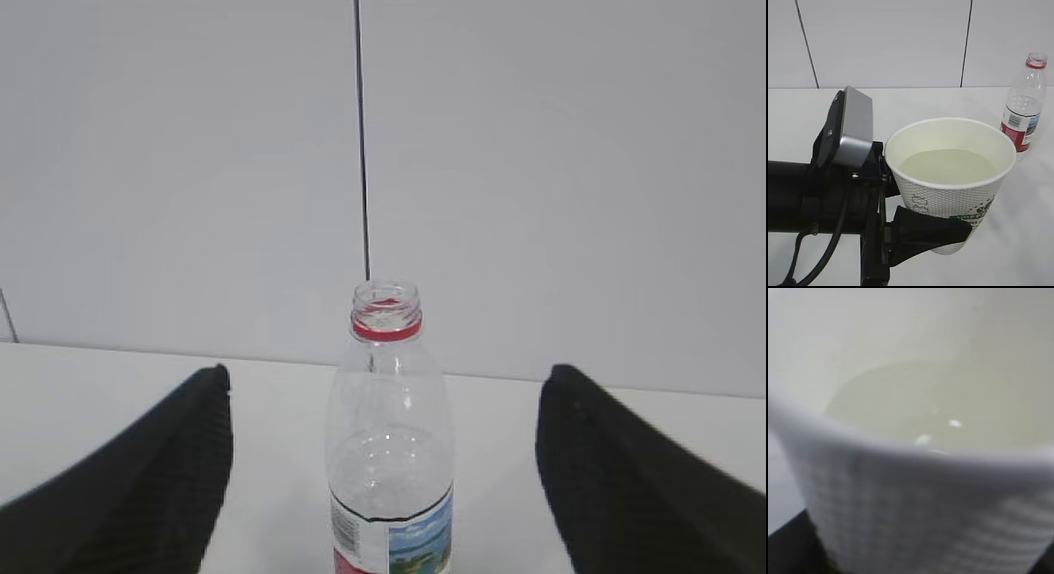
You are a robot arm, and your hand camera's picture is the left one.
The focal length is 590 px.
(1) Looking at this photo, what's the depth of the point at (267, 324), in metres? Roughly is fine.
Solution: 0.59
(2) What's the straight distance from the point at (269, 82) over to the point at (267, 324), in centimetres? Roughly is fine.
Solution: 24
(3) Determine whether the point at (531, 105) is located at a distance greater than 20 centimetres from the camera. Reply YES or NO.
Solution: YES
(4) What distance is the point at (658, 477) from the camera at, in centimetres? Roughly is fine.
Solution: 8
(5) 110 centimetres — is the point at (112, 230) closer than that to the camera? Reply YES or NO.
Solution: YES
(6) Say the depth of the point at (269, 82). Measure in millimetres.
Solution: 487
